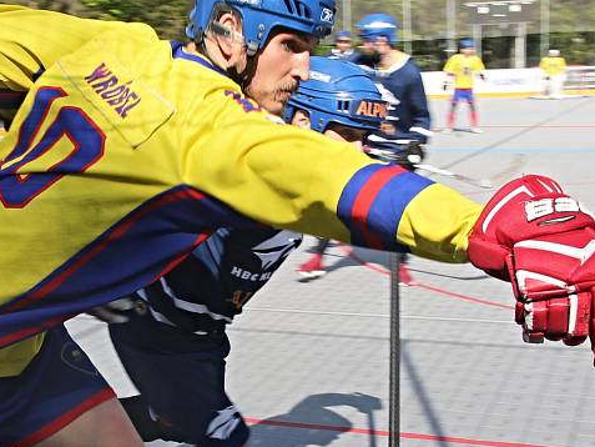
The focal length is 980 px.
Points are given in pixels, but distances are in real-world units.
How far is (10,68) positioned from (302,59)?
2.20ft

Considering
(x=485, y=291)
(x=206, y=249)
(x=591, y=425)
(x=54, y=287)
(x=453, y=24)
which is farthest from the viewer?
(x=453, y=24)

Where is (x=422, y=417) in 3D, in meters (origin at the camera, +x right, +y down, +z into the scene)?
(0.61, 0.95, 4.85)

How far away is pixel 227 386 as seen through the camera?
5371 mm

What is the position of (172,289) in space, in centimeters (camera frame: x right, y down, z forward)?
(-41, 21, 319)

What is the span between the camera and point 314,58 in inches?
165

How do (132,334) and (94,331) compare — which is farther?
(94,331)

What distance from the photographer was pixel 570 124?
2049cm

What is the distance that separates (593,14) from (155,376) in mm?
31269

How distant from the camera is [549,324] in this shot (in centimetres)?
150

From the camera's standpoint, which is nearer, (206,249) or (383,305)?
(206,249)

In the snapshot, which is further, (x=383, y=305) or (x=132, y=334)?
(x=383, y=305)

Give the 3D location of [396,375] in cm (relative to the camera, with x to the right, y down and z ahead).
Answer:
(31, 47, 308)

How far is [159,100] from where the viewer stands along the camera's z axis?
174cm

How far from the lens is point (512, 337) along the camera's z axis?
6.26 meters

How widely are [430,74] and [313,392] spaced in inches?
1108

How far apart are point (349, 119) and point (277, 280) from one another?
12.7 feet

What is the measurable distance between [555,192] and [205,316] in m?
1.85

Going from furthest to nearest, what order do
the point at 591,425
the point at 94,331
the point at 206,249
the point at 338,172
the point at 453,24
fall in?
the point at 453,24
the point at 94,331
the point at 591,425
the point at 206,249
the point at 338,172

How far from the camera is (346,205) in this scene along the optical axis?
1.57 m

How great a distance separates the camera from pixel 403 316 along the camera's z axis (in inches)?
269

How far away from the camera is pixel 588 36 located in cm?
3206

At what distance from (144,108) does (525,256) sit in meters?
0.71
